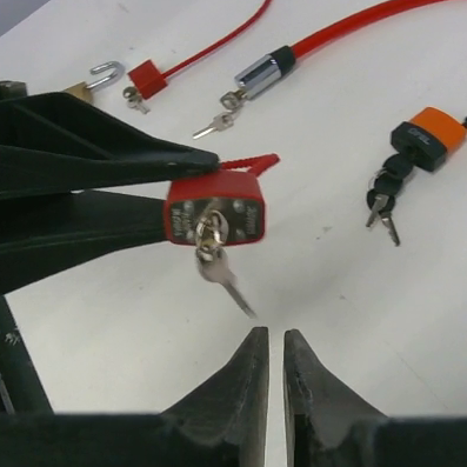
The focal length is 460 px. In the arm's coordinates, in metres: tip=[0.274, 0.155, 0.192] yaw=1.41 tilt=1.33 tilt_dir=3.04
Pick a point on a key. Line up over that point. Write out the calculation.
Key: pixel (212, 261)
Spot straight below the gripper: (348, 424)
Offset right in the picture ≈ -0.017 m
Offset up in the picture ≈ 0.022 m
Picture right, in the arm's axes = (cos(yaw), sin(yaw)) = (cos(1.41), sin(1.41)) = (0.160, 0.987)
Picture up, in the arm's axes = (-sin(yaw), cos(yaw)) = (-0.987, 0.160)
Move = offset right × picture right + offset up × picture up = -0.017 × (0.160, 0.987) + 0.022 × (-0.987, 0.160) = (-0.024, -0.013) m
Target = tip + move = (0.274, 0.155) + (-0.024, -0.013) = (0.250, 0.142) m
Length of the move = √((-0.024)² + (-0.013)²) = 0.027 m
Lined up already (within 0.02 m)? 0.027 ≥ 0.02, so no
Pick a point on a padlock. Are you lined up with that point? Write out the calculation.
Padlock: pixel (225, 193)
Spot straight below the gripper: (348, 424)
Offset right in the picture ≈ -0.010 m
Offset up in the picture ≈ 0.042 m
Picture right, in the arm's axes = (cos(yaw), sin(yaw)) = (cos(1.41), sin(1.41)) = (0.160, 0.987)
Picture up, in the arm's axes = (-sin(yaw), cos(yaw)) = (-0.987, 0.160)
Move = offset right × picture right + offset up × picture up = -0.010 × (0.160, 0.987) + 0.042 × (-0.987, 0.160) = (-0.043, -0.003) m
Target = tip + move = (0.274, 0.155) + (-0.043, -0.003) = (0.231, 0.152) m
Length of the move = √((-0.043)² + (-0.003)²) = 0.043 m
Lined up (within 0.02 m)? 0.043 ≥ 0.02, so no
